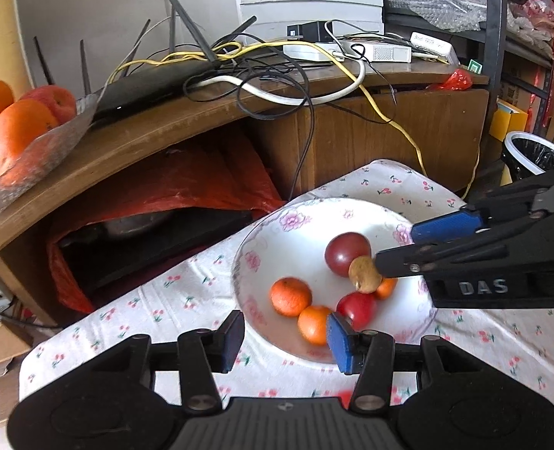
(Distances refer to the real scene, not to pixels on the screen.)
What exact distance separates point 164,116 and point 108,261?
0.208 metres

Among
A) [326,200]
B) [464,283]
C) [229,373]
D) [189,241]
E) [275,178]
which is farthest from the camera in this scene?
[275,178]

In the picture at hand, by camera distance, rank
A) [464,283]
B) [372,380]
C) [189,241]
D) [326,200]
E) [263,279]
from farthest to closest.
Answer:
[189,241], [326,200], [263,279], [464,283], [372,380]

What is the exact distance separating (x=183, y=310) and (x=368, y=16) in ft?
2.492

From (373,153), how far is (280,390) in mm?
327

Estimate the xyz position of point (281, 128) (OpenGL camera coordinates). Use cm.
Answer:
(0.7, 14.0, -39.8)

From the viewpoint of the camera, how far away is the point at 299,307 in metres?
0.208

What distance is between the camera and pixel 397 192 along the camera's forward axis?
33.5 cm

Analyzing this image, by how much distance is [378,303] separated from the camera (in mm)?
221

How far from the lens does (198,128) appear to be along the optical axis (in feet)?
0.816

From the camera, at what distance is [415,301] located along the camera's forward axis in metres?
0.210

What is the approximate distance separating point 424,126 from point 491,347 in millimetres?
339

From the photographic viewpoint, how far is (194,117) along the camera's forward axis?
0.793 feet

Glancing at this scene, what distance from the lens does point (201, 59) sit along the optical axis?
0.372 meters

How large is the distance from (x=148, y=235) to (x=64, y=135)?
0.203m

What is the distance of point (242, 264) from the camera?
0.811 feet

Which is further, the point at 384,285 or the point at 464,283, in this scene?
the point at 384,285

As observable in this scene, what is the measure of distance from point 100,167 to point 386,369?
9.85 inches

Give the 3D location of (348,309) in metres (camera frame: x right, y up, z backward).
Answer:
(0.053, -0.062, -0.199)

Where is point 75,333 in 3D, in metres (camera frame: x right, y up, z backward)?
(-0.205, -0.104, -0.219)

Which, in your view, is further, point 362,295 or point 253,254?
point 253,254

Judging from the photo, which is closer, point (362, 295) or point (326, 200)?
point (362, 295)

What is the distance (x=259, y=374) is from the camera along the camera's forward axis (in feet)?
0.641
